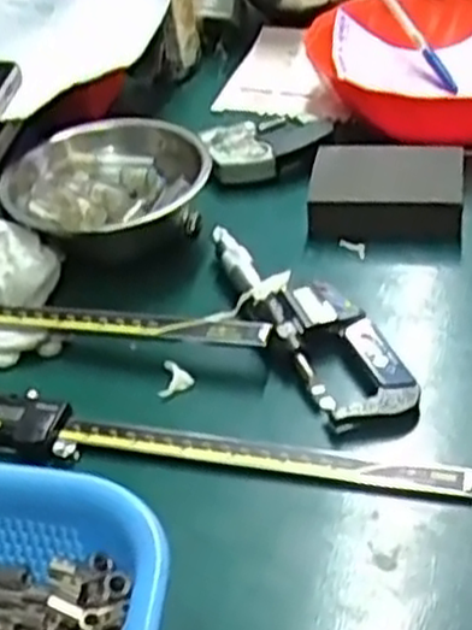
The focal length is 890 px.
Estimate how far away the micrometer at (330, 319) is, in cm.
49.1
